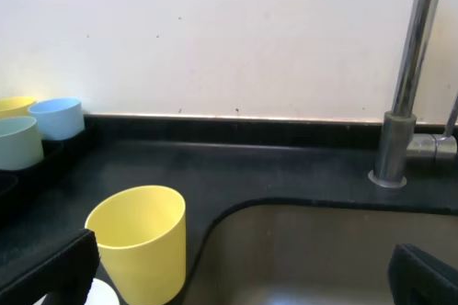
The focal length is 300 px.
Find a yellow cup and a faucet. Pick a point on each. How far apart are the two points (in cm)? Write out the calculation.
Yellow cup: at (135, 221), depth ≈ 27.8 cm
Faucet: at (405, 144), depth ≈ 38.2 cm
Offset across the image ≈ 31.4 cm
Depth offset = 38.2 - 27.8 = 10.4 cm
Total distance = √(offset across the image² + depth offset²) = √(31.4² + 10.4²) = 33.1 cm
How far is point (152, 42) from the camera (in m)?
0.483
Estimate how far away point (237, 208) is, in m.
0.379
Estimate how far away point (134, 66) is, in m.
0.504
